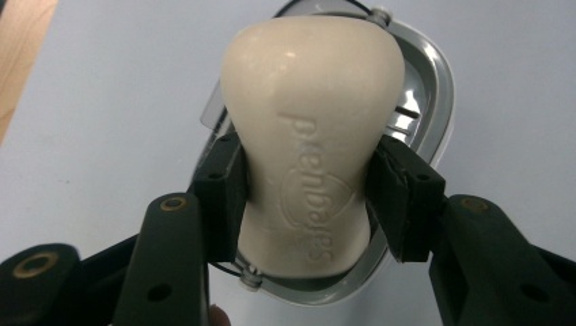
Question: closest to cam between pixel <163, 34> and pixel <450, 177>?
Answer: Pixel <450, 177>, it seems.

Question: closest to cam between pixel <95, 283> and pixel <7, 200>?
Answer: Pixel <95, 283>, it seems.

Question: closest to cam between pixel <406, 268> and pixel <76, 118>?
Answer: Pixel <406, 268>, it seems.

Question: Judge whether pixel <218, 41> lies more than 10 inches away from the camera.
Answer: No

Question: How far from pixel <450, 177> is pixel <76, 118>? In inches, please.
Answer: Approximately 9.2 inches.

Question: Based on this photo, what's the distance between pixel <218, 41> and pixel <406, 268>? In inches, please.
Answer: About 6.9 inches, straight-line.

